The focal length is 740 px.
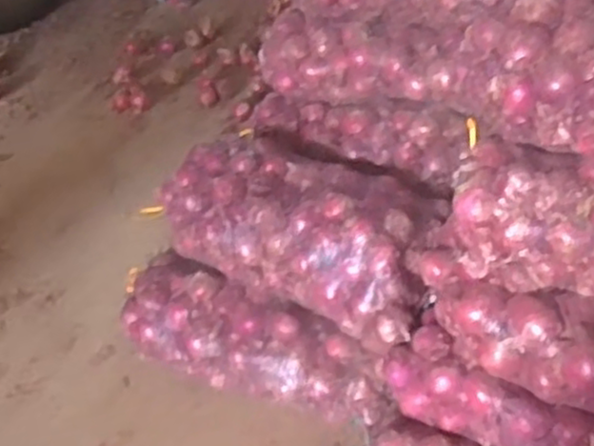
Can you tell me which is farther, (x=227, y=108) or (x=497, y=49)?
(x=227, y=108)

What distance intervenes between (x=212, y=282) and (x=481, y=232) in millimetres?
787

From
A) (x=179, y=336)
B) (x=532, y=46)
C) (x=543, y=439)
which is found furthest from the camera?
(x=179, y=336)

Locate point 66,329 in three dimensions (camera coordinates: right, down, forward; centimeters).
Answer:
(-62.5, 28.8, 202.6)

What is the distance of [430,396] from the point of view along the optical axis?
4.835 feet

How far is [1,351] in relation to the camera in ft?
6.479

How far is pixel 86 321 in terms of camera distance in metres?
2.043

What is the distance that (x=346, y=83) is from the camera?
2029 mm

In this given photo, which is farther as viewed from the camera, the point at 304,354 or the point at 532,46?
the point at 304,354

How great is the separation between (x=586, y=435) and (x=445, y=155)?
2.621ft

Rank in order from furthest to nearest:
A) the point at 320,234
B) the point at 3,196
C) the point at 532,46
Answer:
1. the point at 3,196
2. the point at 320,234
3. the point at 532,46

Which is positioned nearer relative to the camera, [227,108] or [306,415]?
[306,415]

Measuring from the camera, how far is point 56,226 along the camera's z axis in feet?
7.750

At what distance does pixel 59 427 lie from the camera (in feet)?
5.898

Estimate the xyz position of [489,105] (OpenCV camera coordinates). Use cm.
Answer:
(33.8, -20.6, 127.7)

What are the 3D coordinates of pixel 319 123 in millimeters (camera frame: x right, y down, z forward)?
(64, -282, 2083)

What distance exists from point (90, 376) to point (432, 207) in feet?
3.161

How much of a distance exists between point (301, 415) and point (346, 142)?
0.727 m

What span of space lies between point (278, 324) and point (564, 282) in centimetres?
73.4

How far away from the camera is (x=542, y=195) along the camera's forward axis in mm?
1233

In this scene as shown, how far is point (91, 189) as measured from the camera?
2.516 m

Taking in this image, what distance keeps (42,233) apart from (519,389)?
1.574 m

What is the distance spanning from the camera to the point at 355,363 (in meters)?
1.731
